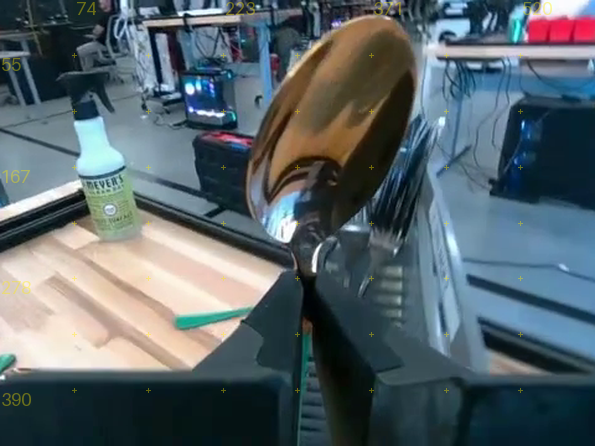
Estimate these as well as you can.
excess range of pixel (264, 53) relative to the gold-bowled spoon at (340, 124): 10.3 feet
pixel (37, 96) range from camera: 14.8 feet
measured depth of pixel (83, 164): 1.8 feet
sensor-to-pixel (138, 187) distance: 8.4 feet
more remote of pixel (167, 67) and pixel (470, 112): pixel (167, 67)
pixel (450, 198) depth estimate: 7.4 feet
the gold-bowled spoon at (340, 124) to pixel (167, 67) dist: 15.9 feet
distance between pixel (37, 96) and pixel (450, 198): 15.5 feet
